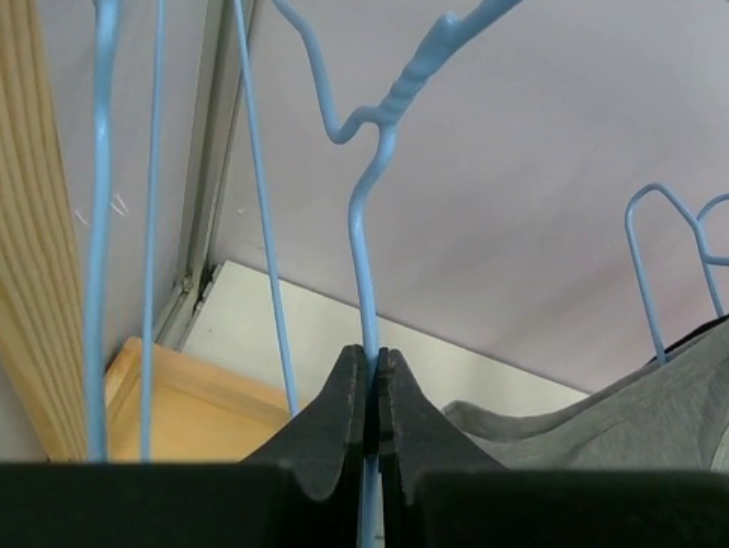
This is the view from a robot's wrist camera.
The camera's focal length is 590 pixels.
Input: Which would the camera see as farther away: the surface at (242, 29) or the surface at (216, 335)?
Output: surface at (216, 335)
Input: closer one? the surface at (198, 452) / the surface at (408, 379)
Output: surface at (408, 379)
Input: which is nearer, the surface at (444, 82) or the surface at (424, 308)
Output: surface at (444, 82)
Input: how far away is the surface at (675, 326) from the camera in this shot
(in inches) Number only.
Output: 24.4
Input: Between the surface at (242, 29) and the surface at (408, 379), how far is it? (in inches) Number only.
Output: 15.6
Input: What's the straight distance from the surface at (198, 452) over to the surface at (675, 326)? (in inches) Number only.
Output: 20.0
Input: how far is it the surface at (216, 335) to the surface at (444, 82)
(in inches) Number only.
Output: 14.1
